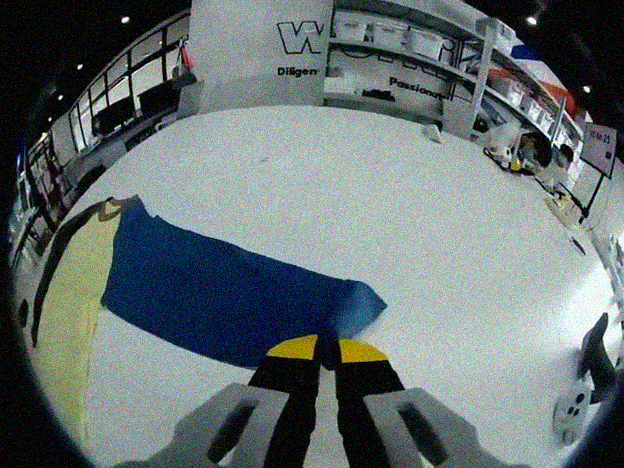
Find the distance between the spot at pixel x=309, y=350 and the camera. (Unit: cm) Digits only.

8.7

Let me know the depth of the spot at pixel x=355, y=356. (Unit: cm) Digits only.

8.4

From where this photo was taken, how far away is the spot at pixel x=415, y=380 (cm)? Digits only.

11.4

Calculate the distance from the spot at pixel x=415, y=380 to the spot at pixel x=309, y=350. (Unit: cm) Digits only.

9.4

